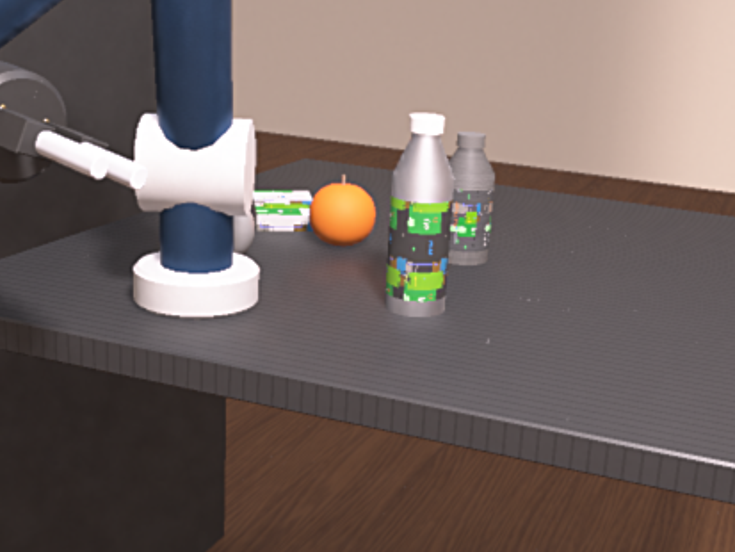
does the point at x=166, y=289 exceed 1.4 metres in distance from the camera
Write 1 for yes and 0 for no.
Answer: 0
How far from the camera would you say the bottle at x=420, y=223 is (meters)? Digits only.
Answer: 0.970
Which of the two, the point at x=80, y=13 or the point at x=264, y=250, is further from the camera?
Answer: point at x=80, y=13
How far is the box at x=282, y=211 beyond the point at x=728, y=485 as seen from the camera (meters)? Digits only.
Answer: 0.547
Give the 3D distance separating the box at x=282, y=211 and the bottle at x=420, y=223. Answer in meters. Digits only.
Answer: 0.342
The point at x=408, y=170 — depth (meters)? Digits only.
Answer: 0.966
